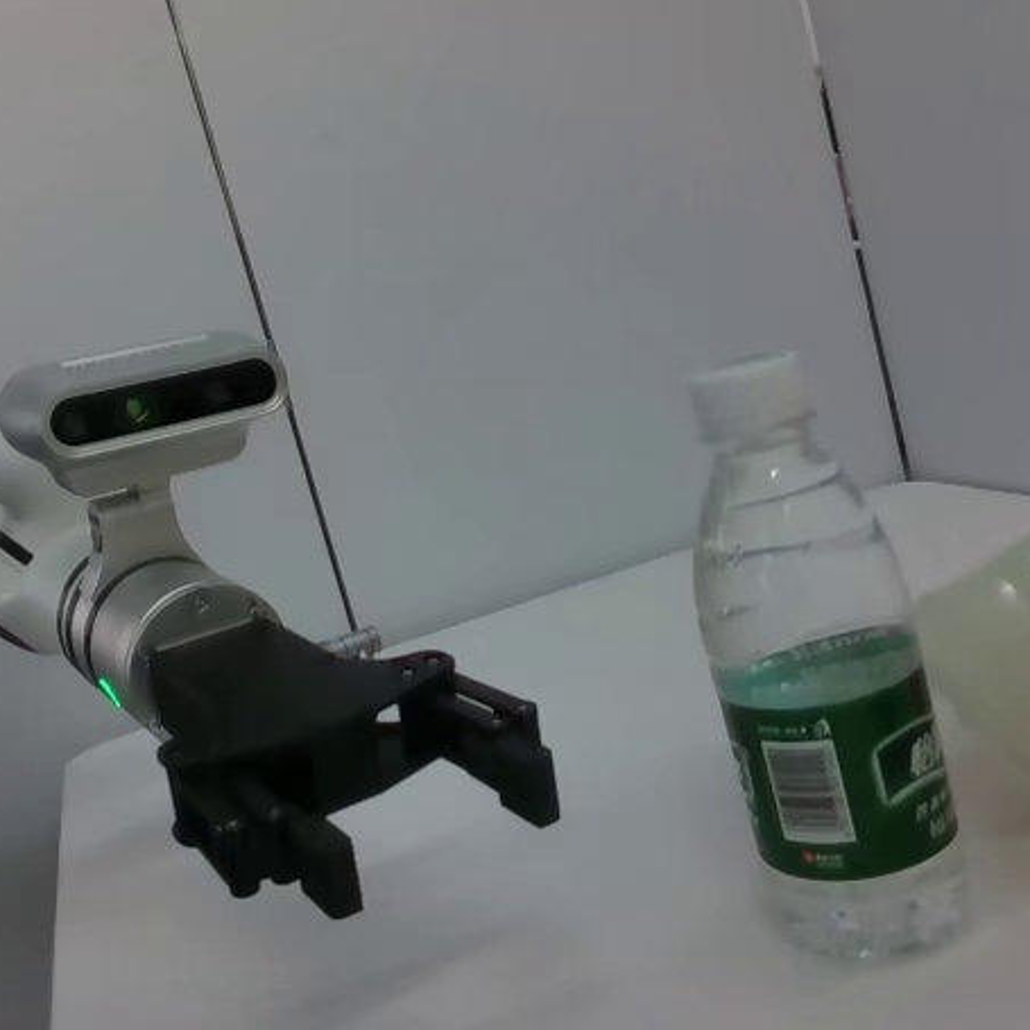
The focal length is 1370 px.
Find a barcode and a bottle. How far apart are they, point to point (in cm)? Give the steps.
Barcode: pixel (813, 804), depth ≈ 39.2 cm
Bottle: pixel (802, 601), depth ≈ 38.6 cm
Difference across the image ≈ 5.8 cm
Depth difference = 39.2 - 38.6 = 0.6 cm
Total distance = √(difference across the image² + depth difference²) = √(5.8² + 0.6²) = 5.8 cm
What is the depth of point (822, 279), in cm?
93.4
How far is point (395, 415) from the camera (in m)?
0.882
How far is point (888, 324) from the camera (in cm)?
93.2
